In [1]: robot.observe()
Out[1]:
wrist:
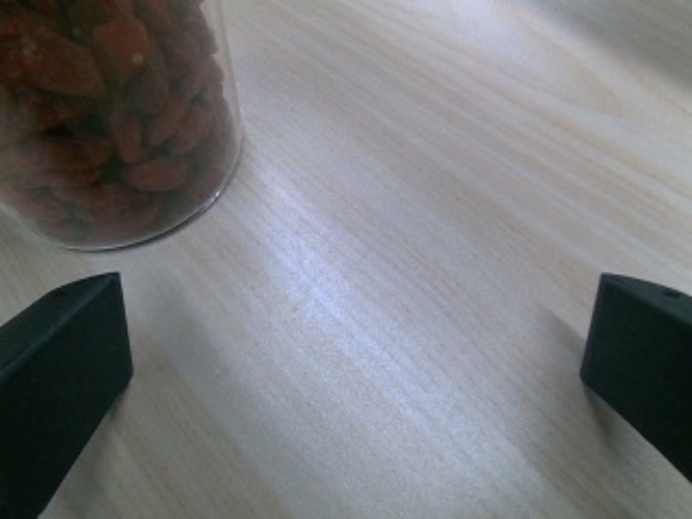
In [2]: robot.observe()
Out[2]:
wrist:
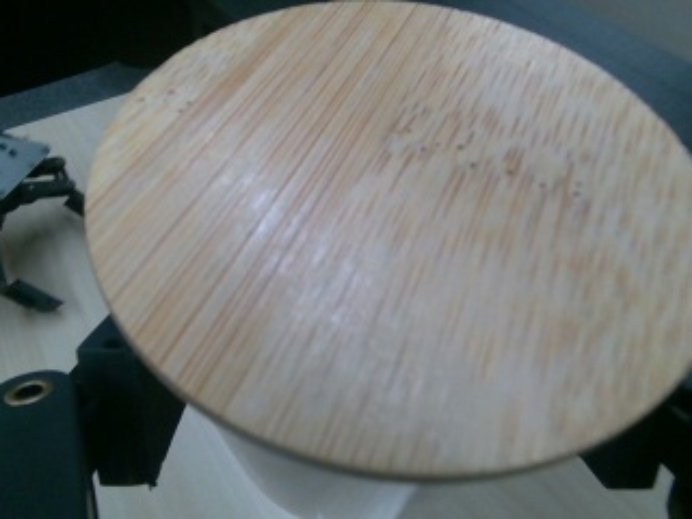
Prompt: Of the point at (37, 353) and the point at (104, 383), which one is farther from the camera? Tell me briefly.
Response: The more distant is the point at (37, 353).

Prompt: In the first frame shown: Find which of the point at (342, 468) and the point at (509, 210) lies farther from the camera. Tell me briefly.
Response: That would be the point at (509, 210).

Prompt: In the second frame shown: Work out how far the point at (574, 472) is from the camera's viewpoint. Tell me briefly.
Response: It's about 35.8 cm away.

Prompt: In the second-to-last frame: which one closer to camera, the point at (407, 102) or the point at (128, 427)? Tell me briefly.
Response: That's the point at (128, 427).

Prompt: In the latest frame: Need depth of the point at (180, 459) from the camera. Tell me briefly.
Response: Its depth is about 33.1 cm.

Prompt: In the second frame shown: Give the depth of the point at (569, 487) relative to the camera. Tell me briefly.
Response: 35.2 cm.

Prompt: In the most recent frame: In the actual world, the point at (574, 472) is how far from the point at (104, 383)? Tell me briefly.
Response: Roughly 37.6 cm.

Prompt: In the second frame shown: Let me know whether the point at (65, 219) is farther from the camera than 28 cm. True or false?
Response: True.

